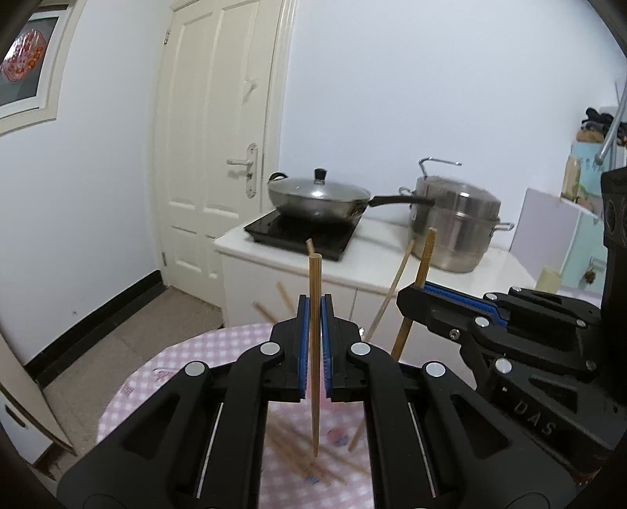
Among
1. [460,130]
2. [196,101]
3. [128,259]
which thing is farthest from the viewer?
[128,259]

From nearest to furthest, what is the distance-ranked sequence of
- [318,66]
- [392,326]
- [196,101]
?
[392,326] < [318,66] < [196,101]

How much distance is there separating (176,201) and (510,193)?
68.08 inches

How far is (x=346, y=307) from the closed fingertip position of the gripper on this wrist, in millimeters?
464

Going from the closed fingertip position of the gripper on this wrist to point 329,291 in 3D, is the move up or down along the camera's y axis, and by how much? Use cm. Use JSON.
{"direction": "down", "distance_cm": 8.2}

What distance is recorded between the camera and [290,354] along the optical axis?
8.0 centimetres

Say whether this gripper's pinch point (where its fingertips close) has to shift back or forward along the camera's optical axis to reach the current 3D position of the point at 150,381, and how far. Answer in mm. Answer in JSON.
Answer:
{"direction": "forward", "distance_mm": 152}

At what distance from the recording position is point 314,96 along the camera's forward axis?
862mm

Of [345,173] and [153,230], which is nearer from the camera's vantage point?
[345,173]

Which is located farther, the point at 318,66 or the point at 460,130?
the point at 318,66

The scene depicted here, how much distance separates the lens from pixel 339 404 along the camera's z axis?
1.023 feet

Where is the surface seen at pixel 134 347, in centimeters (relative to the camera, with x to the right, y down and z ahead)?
(-104.0, 60.6, 100.0)

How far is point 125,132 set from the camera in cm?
101.7

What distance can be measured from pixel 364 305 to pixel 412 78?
83.9cm

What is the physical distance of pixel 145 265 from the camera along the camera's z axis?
4.683ft

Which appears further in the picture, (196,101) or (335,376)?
(196,101)

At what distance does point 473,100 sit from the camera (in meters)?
0.673

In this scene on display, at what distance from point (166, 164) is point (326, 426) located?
4.921ft

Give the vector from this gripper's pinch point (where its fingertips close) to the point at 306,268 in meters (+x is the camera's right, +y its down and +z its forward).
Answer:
(-0.021, 0.026, 0.437)

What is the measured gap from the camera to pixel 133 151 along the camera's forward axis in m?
1.120

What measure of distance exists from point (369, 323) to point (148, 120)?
1646mm

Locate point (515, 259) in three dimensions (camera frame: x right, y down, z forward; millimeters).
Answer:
(833, 71, 756)

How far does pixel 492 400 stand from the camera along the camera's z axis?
0.055 m

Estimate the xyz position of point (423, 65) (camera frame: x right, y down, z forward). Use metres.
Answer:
(0.421, -0.687, 0.685)

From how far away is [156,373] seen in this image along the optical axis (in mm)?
300

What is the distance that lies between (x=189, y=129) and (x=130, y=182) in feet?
1.795

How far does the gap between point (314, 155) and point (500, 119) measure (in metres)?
0.811
